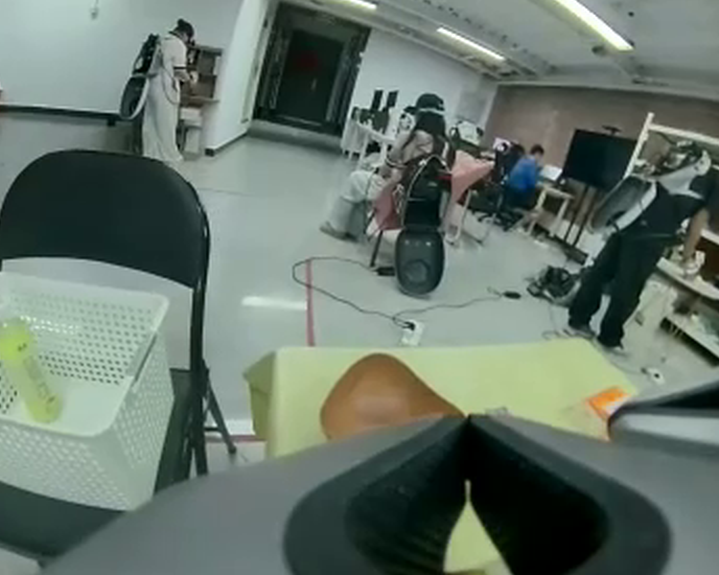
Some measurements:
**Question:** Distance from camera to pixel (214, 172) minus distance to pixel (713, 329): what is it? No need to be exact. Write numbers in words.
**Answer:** one hundred sixty centimetres

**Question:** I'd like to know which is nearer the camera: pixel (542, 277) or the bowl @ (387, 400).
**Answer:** the bowl @ (387, 400)

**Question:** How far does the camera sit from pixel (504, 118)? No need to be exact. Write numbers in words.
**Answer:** five hundred twenty-two centimetres

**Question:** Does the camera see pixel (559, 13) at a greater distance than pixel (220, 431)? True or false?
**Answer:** true

